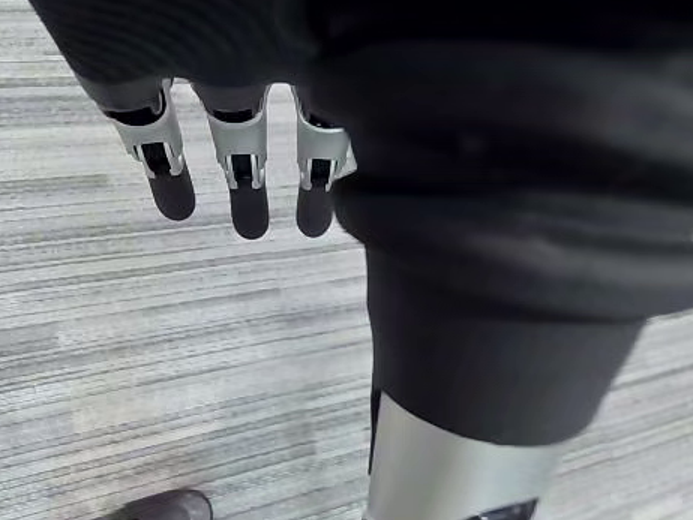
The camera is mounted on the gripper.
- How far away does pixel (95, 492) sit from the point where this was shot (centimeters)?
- 48.4 cm
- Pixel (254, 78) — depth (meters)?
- 0.084 m
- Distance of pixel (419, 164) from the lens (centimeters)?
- 6.2 cm
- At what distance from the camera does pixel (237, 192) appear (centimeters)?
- 18.7 cm
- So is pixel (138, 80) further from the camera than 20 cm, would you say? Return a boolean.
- False
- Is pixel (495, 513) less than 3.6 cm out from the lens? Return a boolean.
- False
